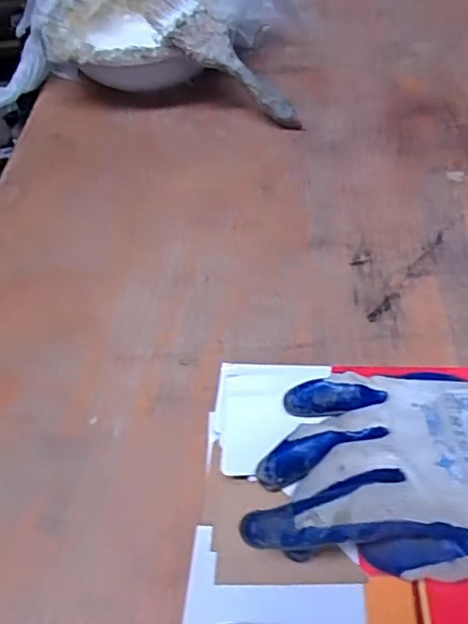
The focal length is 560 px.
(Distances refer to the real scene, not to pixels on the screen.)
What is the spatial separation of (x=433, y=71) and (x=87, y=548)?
52.6 cm

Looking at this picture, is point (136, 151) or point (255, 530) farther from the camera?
point (136, 151)

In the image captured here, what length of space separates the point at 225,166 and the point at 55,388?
24.4 cm

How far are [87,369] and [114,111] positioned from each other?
301 mm

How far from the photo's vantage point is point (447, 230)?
0.42 meters

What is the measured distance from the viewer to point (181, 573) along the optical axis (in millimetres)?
310

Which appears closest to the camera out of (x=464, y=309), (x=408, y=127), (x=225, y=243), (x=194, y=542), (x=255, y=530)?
(x=255, y=530)

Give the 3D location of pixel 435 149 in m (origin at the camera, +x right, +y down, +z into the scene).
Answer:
(0.181, -0.146, 0.472)

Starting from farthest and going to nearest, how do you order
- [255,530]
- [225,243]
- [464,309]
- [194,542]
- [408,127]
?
[408,127] → [225,243] → [464,309] → [194,542] → [255,530]

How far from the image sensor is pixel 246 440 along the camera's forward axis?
0.32m

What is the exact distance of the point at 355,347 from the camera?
37.3 centimetres

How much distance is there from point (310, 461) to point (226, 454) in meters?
0.06

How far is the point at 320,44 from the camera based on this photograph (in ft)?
1.98

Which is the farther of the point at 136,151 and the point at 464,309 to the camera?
the point at 136,151

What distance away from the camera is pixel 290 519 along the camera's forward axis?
0.805 ft

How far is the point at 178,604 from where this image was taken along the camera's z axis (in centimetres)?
30.1

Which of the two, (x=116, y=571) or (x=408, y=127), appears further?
(x=408, y=127)

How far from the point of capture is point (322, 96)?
1.786 feet

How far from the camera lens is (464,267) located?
397mm

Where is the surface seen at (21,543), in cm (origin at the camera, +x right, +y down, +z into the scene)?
(-11.7, 12.7, 33.4)

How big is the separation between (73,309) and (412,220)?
0.27m

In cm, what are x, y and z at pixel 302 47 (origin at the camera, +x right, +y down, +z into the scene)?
(7.8, -30.0, 60.0)

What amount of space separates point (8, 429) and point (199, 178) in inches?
10.10
